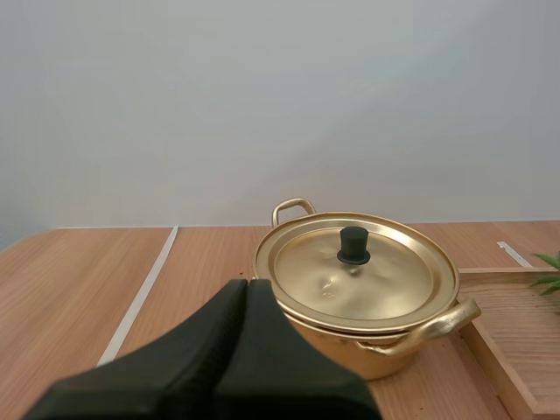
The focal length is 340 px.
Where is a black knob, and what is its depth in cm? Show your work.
Pixel: (354, 246)
Opposite edges: (353, 226), (353, 264)
Apparent span = 264 - 226 = 38 px
True span ≈ 3.2 cm
Distance = focal length × true span / apparent span = 340 × 3.2 / 38 = 28.6 cm
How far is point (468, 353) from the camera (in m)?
0.292
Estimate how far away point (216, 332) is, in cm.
8.1
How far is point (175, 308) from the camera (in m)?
0.350
